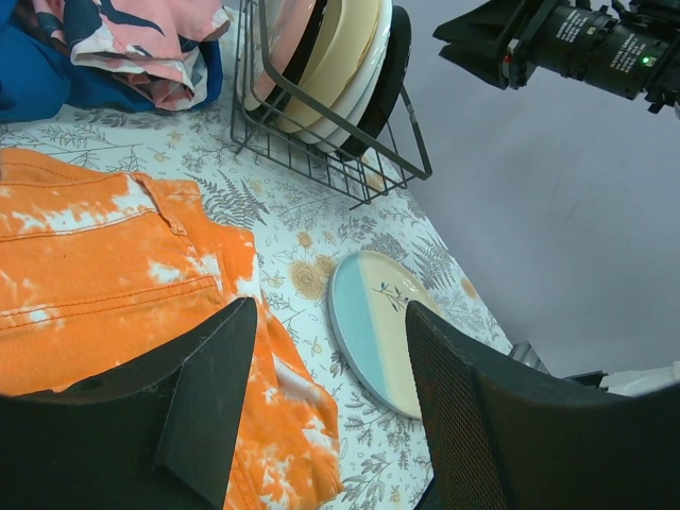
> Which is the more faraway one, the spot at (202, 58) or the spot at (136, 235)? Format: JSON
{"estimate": "spot at (202, 58)"}
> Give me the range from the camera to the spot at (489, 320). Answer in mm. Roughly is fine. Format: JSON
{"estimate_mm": 689}
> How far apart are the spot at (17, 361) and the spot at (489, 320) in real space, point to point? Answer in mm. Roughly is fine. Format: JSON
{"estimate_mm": 641}
